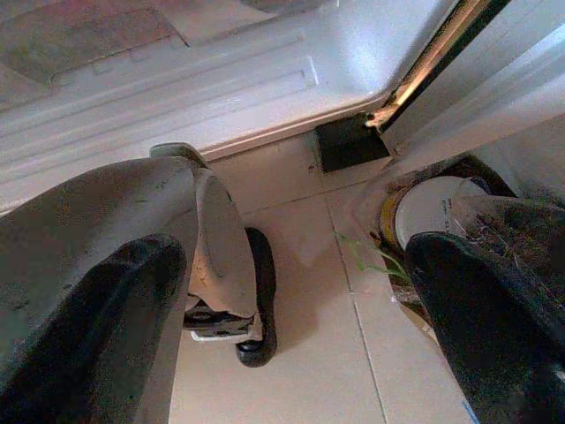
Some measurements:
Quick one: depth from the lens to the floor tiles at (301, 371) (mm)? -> 568 millimeters, roughly.
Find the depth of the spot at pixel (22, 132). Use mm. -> Roughly 448 millimeters.
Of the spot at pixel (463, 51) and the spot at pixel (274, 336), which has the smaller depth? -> Going with the spot at pixel (463, 51).
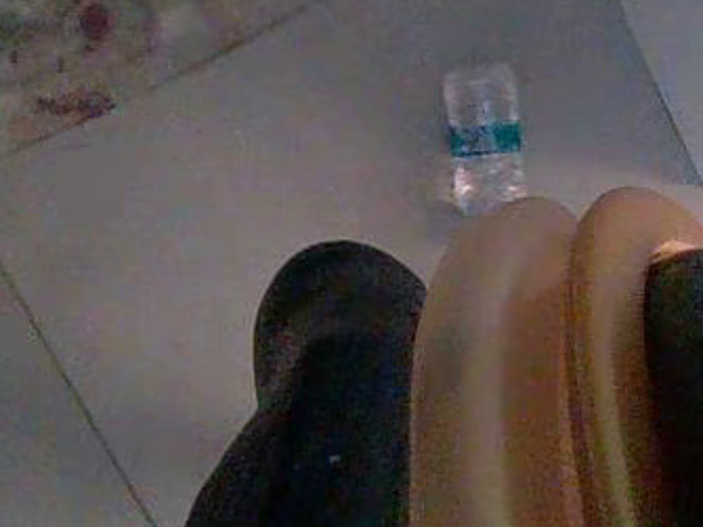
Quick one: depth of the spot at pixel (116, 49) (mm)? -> 662 millimeters, roughly.
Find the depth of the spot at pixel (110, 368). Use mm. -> Roughly 676 millimeters.
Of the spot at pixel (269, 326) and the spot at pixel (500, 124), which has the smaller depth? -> Going with the spot at pixel (269, 326).
